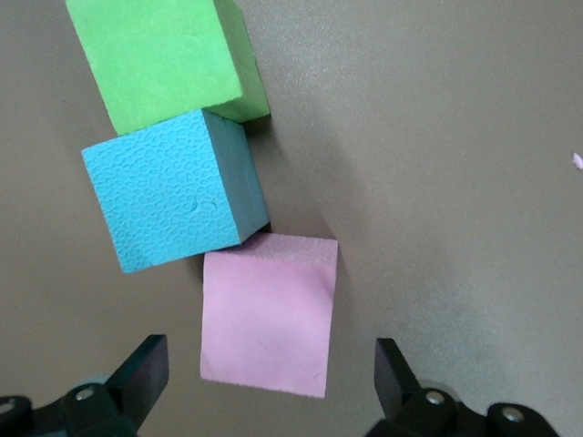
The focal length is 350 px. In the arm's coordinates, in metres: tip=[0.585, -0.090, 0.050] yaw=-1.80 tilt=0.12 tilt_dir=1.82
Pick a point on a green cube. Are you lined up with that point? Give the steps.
Green cube: at (159, 58)
Where the gripper would land: (272, 355)
Gap right in the picture ~ -0.042 m
Gap up in the picture ~ 0.133 m
Picture right, in the arm's axes = (cos(yaw), sin(yaw)) = (cos(-1.80), sin(-1.80)) = (-0.227, -0.974)
Picture up, in the arm's axes = (-sin(yaw), cos(yaw)) = (0.974, -0.227)
Move = gap right * picture right + gap up * picture up = -0.042 * (-0.227, -0.974) + 0.133 * (0.974, -0.227) = (0.139, 0.011) m
Target = tip + move = (0.585, -0.090) + (0.139, 0.011) = (0.724, -0.079) m
Distance to move = sqrt(0.139**2 + 0.011**2) = 0.139 m
Lined up (within 0.02 m)? 0.139 >= 0.02, so no
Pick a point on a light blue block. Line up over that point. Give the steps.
Light blue block: at (173, 192)
Where the gripper would land: (272, 355)
Gap right in the picture ~ -0.040 m
Gap up in the picture ~ 0.077 m
Picture right, in the arm's axes = (cos(yaw), sin(yaw)) = (cos(-1.80), sin(-1.80)) = (-0.227, -0.974)
Picture up, in the arm's axes = (-sin(yaw), cos(yaw)) = (0.974, -0.227)
Move = gap right * picture right + gap up * picture up = -0.040 * (-0.227, -0.974) + 0.077 * (0.974, -0.227) = (0.084, 0.021) m
Target = tip + move = (0.585, -0.090) + (0.084, 0.021) = (0.669, -0.069) m
Distance to move = sqrt(0.084**2 + 0.021**2) = 0.087 m
Lined up before moving (within 0.02 m)? 0.087 >= 0.02, so no
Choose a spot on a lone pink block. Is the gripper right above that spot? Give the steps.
Lone pink block: at (269, 314)
Where the gripper would land: (272, 355)
Gap right in the picture ~ 0.000 m
Gap up in the picture ~ 0.023 m
Picture right, in the arm's axes = (cos(yaw), sin(yaw)) = (cos(-1.80), sin(-1.80)) = (-0.227, -0.974)
Picture up, in the arm's axes = (-sin(yaw), cos(yaw)) = (0.974, -0.227)
Move = gap right * picture right + gap up * picture up = 0.000 * (-0.227, -0.974) + 0.023 * (0.974, -0.227) = (0.022, -0.005) m
Target = tip + move = (0.585, -0.090) + (0.022, -0.005) = (0.607, -0.095) m
Distance to move = sqrt(0.022**2 + (-0.005)**2) = 0.023 m
Lined up (within 0.02 m)? 0.023 >= 0.02, so no
